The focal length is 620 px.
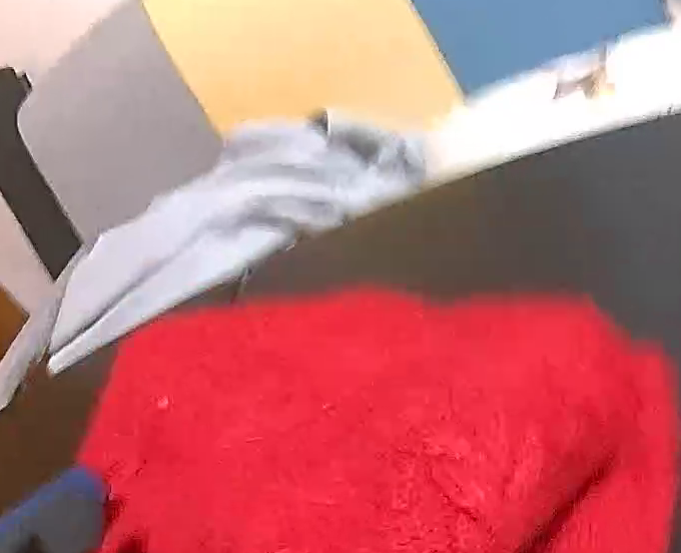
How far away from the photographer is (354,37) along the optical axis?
84.6 centimetres

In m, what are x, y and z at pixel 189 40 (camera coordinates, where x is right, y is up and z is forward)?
(-0.214, 0.365, 0.858)

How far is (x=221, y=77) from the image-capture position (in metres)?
0.89

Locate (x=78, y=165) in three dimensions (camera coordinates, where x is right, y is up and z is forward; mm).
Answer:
(-466, 227, 1050)

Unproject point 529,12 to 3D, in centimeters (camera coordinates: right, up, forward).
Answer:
(25.6, 38.8, 78.6)

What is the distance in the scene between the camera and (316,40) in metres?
0.85

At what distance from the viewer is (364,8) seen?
32.36 inches

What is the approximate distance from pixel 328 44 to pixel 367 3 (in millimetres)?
83

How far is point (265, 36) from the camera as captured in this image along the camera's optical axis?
2.796ft

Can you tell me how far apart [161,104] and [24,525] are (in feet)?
3.11

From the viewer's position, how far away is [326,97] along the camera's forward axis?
35.22 inches

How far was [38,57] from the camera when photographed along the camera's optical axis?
1225 millimetres

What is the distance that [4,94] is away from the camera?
44.09 inches

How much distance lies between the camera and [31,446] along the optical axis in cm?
44.4
